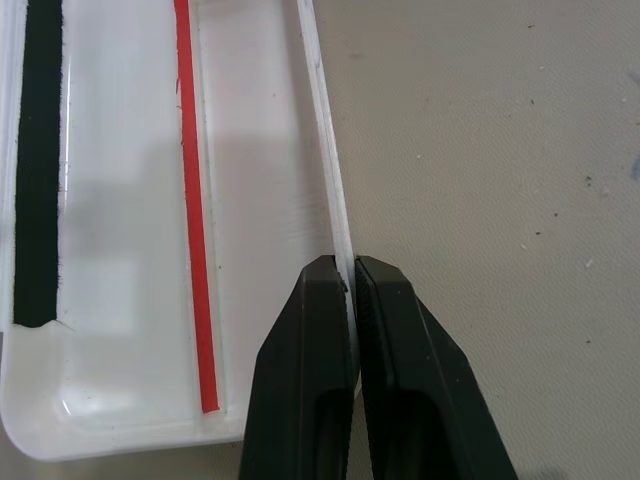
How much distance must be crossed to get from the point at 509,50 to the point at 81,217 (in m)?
0.137

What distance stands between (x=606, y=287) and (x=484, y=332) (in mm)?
31

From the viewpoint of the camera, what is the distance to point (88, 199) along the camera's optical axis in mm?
121

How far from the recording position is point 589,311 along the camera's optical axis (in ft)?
0.311

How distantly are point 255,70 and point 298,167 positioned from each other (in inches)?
1.42

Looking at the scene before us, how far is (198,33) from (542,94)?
108mm

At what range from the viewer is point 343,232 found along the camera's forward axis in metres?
0.096

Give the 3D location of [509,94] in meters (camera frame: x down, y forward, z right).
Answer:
(-0.041, 0.109, 0.053)

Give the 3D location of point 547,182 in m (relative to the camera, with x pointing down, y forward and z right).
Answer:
(-0.016, 0.103, 0.060)

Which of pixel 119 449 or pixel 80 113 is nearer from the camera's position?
pixel 119 449

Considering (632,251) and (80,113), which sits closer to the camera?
(632,251)

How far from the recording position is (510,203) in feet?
0.340

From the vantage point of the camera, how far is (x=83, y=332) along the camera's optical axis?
0.114m

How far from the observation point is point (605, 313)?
0.094 metres

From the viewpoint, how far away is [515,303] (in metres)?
0.098

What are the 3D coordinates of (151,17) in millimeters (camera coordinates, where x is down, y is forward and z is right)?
(-77, 133, -57)

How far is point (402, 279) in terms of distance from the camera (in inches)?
3.08

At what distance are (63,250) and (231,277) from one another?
0.175ft

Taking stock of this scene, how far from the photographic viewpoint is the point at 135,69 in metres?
0.129

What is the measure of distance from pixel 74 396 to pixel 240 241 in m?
0.064
